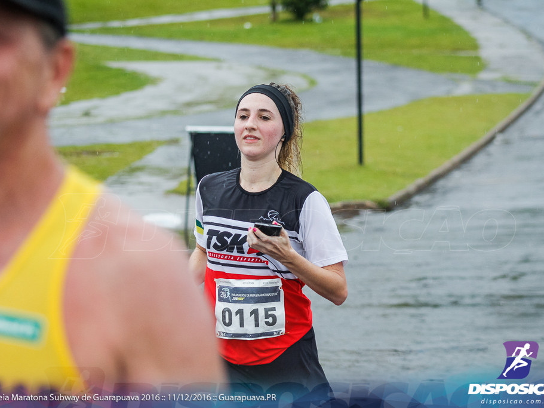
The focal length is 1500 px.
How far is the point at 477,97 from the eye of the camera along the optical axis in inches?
1654

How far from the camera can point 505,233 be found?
1746 centimetres

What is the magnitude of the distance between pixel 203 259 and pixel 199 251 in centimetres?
6

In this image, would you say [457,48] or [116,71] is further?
[457,48]

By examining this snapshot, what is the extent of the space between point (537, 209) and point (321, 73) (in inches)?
1416

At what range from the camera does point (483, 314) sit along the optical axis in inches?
488

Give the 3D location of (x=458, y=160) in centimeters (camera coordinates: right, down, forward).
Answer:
(324, -75, 2603)

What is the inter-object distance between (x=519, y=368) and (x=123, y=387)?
12.2 ft

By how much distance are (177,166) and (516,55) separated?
37.1 metres

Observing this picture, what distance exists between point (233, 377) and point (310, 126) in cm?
2664

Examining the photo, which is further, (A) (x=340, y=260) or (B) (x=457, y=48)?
(B) (x=457, y=48)

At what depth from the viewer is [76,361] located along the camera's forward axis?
214cm

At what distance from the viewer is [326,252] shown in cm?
569

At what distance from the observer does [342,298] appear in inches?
230

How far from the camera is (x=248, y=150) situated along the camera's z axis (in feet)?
18.6

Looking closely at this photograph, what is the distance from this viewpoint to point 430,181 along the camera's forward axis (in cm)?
2308

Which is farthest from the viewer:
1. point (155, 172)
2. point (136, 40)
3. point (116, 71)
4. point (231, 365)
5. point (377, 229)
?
point (136, 40)

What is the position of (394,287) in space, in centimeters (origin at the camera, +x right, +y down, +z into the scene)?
(114, 78, 1399)

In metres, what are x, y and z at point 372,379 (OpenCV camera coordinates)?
(0.67, 1.16, 9.92)

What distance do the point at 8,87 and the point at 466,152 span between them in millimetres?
25381

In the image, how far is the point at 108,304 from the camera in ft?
6.94

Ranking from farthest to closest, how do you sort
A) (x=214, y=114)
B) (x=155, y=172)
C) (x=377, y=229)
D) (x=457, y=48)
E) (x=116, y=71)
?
(x=457, y=48)
(x=116, y=71)
(x=214, y=114)
(x=155, y=172)
(x=377, y=229)

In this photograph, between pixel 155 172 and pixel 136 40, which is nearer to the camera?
pixel 155 172
